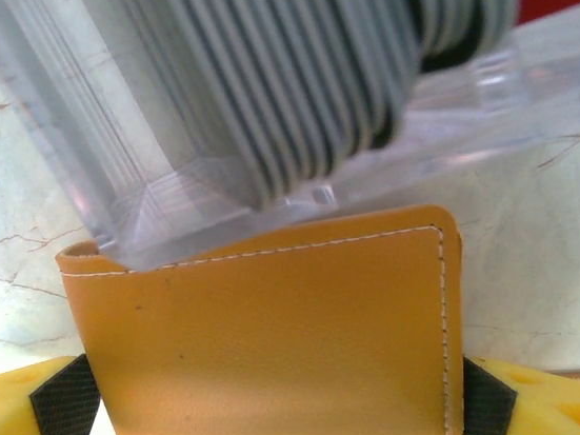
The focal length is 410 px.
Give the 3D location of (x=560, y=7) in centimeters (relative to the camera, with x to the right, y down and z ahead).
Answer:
(4.4, -3.4, 7.0)

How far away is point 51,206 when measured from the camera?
8.4cm

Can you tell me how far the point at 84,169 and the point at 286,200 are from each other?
0.135 ft

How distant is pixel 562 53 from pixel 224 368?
0.08 m

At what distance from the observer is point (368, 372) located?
77 millimetres

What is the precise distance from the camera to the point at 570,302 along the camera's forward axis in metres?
0.09

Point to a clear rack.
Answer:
(150,195)

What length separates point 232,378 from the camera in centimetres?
7.9

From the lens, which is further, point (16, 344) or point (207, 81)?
point (16, 344)

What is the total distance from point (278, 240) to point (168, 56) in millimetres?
39

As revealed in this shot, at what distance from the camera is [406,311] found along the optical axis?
0.242 feet

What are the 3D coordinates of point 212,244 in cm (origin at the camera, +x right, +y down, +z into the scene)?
(-1.6, 0.6, 8.4)

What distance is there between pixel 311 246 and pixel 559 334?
0.06 meters

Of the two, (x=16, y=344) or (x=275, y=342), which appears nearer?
(x=275, y=342)

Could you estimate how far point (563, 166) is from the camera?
0.258 ft

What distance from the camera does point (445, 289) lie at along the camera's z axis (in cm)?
7.3

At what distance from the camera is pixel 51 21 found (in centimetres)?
7.2
